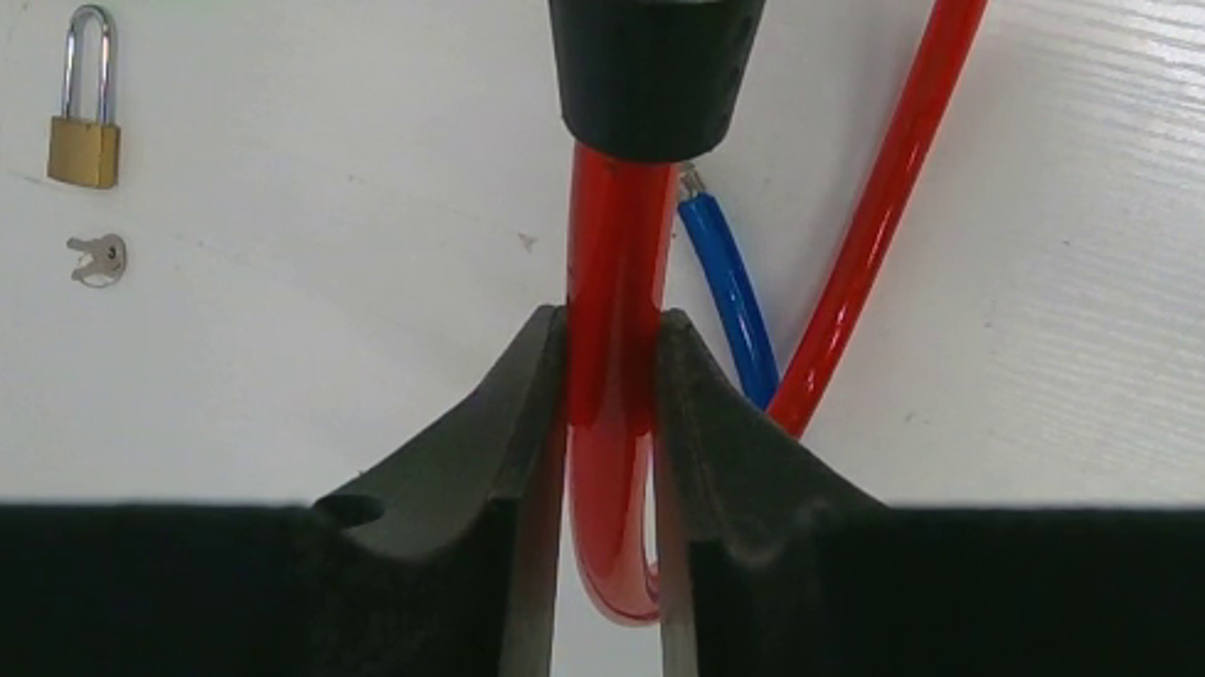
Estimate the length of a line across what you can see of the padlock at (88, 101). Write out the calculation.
Real size: about 7.2 cm
Edges: (81, 184), (96, 8)
Apparent size = sqrt((96 - 81)^2 + (184 - 8)^2) = 177 px
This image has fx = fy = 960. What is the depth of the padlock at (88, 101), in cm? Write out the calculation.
Depth = focal length * real size / apparent size = 960 * 7.2 / 177 = 39.1 cm
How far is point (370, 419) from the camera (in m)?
0.36
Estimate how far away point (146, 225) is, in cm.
38.9
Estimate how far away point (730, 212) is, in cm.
29.6
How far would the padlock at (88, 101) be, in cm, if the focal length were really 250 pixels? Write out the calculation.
Depth = focal length * real size / apparent size = 250 * 7.2 / 177 = 10.2 cm
